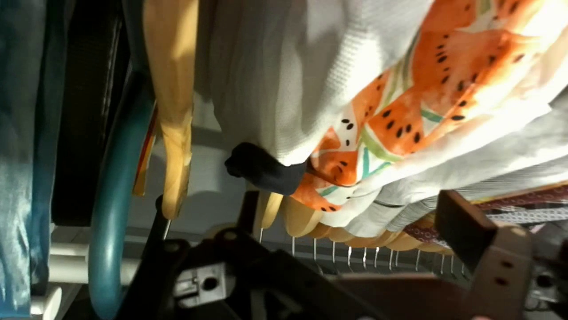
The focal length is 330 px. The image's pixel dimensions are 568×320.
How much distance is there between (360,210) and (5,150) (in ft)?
0.80

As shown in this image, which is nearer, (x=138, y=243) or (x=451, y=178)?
(x=451, y=178)

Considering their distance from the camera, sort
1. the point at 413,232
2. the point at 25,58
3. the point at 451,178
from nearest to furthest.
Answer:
the point at 25,58, the point at 451,178, the point at 413,232

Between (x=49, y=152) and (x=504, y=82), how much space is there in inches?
8.98

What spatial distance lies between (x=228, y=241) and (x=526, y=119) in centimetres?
17.7

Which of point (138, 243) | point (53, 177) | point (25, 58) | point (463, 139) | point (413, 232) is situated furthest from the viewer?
point (138, 243)

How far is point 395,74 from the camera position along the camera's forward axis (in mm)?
209

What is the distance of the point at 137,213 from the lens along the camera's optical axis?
550 mm

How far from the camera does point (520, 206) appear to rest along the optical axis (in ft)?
0.85

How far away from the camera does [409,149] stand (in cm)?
21.3

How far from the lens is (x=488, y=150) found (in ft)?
0.68

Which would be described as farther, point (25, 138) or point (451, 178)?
point (451, 178)

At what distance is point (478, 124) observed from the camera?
193 millimetres

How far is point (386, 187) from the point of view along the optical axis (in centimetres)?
27.1

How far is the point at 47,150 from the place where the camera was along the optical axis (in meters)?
0.16

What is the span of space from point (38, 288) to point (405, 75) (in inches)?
9.32

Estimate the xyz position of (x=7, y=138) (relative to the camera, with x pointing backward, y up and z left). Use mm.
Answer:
(-144, 11, 123)

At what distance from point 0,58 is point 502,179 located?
28.2 cm

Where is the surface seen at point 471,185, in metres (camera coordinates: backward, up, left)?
(-0.231, -0.016, -0.132)

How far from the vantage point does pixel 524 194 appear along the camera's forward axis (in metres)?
0.24

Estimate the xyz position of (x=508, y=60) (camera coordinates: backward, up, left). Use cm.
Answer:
(-15.8, 4.9, -10.8)

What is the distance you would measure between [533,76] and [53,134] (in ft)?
0.80

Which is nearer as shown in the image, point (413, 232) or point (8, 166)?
point (8, 166)
